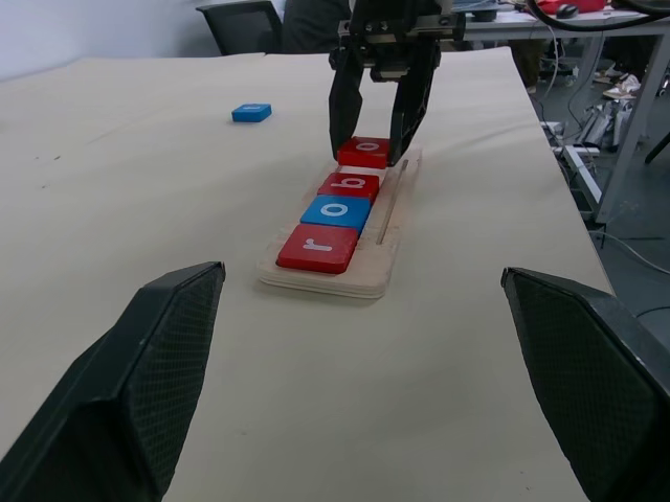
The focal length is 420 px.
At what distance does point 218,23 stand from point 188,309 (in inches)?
44.47

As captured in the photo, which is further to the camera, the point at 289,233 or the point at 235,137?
the point at 235,137

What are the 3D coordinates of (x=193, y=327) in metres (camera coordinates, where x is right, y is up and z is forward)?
(-0.027, -0.014, 0.079)

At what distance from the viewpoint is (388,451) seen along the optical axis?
12.5cm

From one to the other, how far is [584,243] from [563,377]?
16.4 cm

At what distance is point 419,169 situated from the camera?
294mm

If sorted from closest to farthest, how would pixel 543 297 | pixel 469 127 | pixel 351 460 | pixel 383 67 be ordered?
pixel 543 297 → pixel 351 460 → pixel 383 67 → pixel 469 127

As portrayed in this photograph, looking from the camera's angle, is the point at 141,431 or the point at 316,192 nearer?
the point at 141,431

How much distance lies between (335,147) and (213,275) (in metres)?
0.194

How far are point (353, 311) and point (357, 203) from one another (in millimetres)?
77

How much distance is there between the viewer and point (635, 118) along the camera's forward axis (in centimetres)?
114.3

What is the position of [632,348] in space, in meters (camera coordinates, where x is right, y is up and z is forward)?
(0.045, -0.014, 0.061)

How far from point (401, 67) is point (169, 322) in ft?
0.796

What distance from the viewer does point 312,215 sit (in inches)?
9.06

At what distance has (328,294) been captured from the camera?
19.5cm

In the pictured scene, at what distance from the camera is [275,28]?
1.182 meters

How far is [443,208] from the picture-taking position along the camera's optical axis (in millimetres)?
250

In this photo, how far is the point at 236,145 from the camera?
0.365 metres

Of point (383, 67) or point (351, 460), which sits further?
point (383, 67)

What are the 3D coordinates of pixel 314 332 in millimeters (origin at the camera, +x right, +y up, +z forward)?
(-8, -34, 176)

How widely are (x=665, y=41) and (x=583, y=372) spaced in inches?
52.90

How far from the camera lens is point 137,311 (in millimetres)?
70

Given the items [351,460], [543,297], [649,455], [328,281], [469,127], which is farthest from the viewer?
[469,127]
